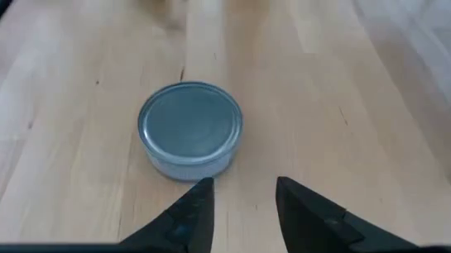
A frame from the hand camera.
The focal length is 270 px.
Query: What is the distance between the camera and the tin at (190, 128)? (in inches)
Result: 8.3
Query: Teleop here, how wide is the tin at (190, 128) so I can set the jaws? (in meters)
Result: 0.081
